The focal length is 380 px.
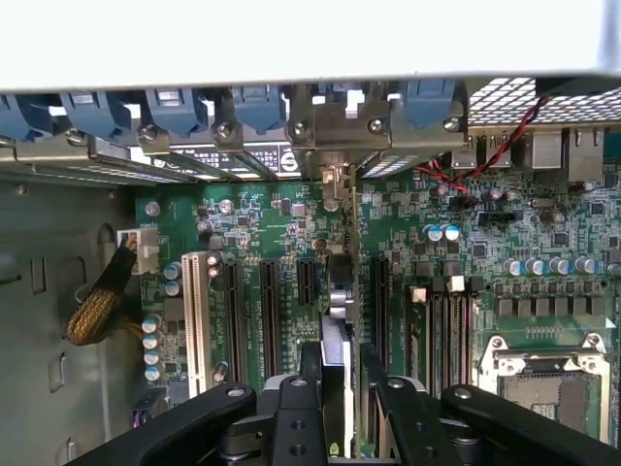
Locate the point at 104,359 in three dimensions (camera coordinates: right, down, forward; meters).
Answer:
(-0.104, 0.062, 0.191)

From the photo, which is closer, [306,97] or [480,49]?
[480,49]

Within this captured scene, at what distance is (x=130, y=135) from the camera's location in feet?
0.338

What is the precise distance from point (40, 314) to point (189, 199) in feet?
0.299

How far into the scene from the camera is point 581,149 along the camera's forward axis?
0.181 m

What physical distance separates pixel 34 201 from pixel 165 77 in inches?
4.79

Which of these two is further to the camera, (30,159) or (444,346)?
(444,346)

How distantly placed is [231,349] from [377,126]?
0.522ft

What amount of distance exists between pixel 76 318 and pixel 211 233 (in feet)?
0.271

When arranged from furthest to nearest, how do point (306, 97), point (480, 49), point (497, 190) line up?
point (497, 190) > point (306, 97) > point (480, 49)

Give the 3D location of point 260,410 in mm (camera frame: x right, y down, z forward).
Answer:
(-13, 46, 100)

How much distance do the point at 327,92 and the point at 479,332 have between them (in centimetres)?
17.6

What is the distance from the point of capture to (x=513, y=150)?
19.5 centimetres

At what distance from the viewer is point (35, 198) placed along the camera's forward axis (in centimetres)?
14.8

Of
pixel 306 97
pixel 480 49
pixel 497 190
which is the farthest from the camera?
pixel 497 190

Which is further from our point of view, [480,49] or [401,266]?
[401,266]

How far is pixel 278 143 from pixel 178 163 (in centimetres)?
4.6

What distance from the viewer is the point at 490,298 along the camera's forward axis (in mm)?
216

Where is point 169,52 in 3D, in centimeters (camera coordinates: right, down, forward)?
(-2.2, -2.9, 6.0)

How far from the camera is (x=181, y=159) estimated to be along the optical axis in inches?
4.82

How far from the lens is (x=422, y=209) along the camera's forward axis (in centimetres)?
21.2

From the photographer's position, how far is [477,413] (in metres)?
0.092

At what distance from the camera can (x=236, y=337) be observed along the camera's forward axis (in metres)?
0.215
